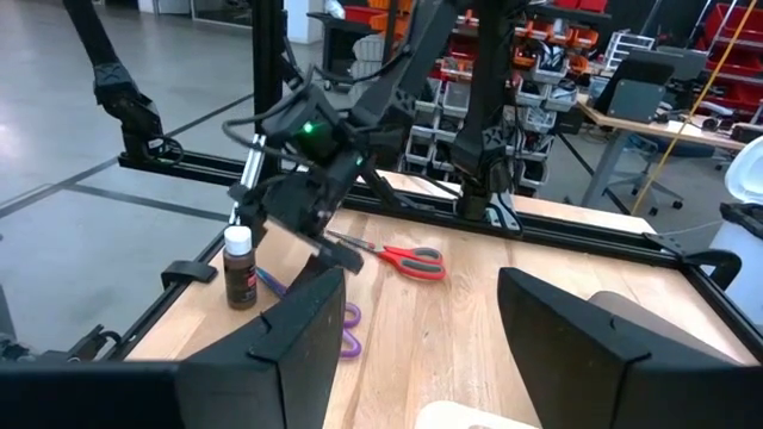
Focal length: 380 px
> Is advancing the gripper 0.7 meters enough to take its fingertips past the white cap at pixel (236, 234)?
yes
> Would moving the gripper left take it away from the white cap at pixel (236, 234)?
no
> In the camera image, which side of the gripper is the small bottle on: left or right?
left
